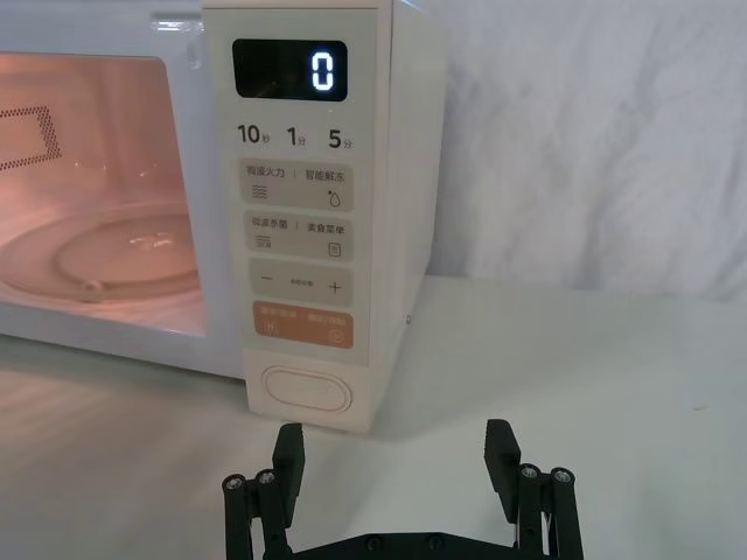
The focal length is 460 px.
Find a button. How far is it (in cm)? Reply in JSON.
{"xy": [297, 387], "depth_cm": 27.8}
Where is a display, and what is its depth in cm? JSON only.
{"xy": [307, 70], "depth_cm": 19.7}
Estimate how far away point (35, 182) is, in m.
0.500
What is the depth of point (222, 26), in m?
0.196
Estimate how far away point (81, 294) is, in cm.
35.7
